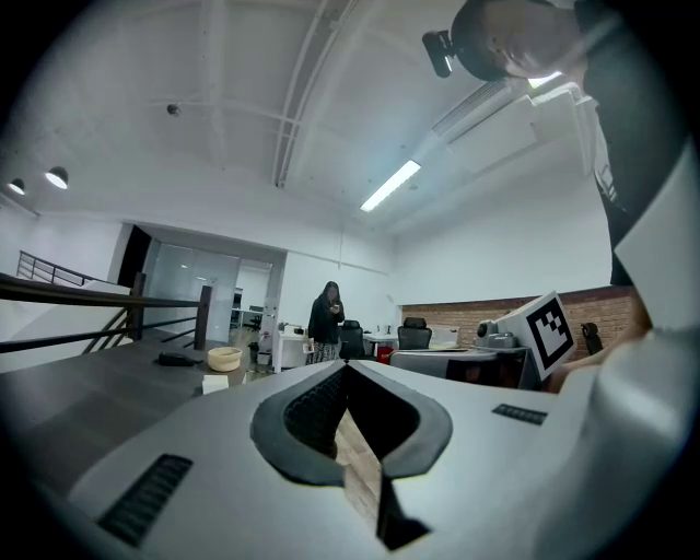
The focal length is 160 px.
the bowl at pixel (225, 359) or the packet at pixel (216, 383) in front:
the packet
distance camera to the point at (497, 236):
1.98 meters
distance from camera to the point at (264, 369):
2.57 meters
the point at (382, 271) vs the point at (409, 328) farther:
the point at (382, 271)
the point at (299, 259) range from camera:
2.98 meters
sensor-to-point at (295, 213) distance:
3.02 meters
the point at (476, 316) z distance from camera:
2.20 meters
